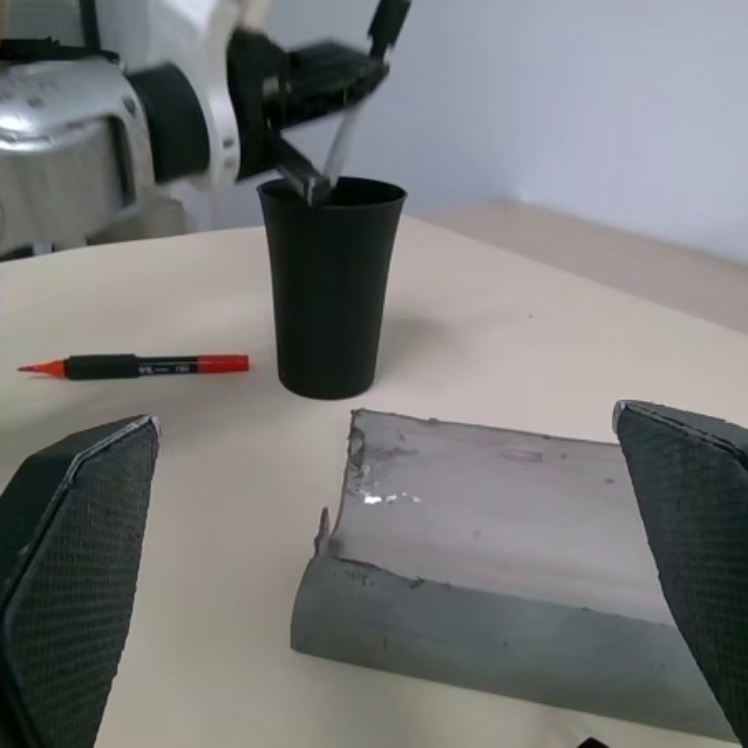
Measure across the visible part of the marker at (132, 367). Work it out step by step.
True size ≈ 13.7 cm
Edge pixels: (22, 367), (247, 367)
Apparent size = 247 - 22 = 225 px
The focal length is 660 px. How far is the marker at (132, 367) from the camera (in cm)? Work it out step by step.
Distance = focal length × true size / apparent size = 660 × 13.7 / 225 = 40.2 cm
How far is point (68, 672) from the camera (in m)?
0.067
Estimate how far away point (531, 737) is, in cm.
20.3
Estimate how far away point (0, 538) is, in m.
0.064
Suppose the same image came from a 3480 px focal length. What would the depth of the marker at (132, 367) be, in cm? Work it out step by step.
Distance = focal length × true size / apparent size = 3480 × 13.7 / 225 = 211.9 cm
